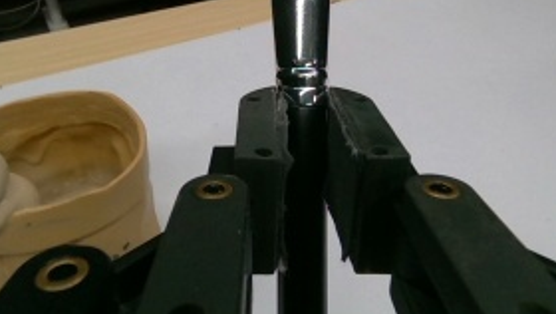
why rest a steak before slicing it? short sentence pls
Resting helps the meat hold onto its juices when it's cut.

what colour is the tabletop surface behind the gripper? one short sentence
The surface is a pale greyish white.

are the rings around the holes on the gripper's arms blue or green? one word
Brass

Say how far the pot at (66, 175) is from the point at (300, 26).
Around 6.9 in

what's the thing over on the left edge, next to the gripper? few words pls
an open-topped tan container

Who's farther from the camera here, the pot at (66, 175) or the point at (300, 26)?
The pot

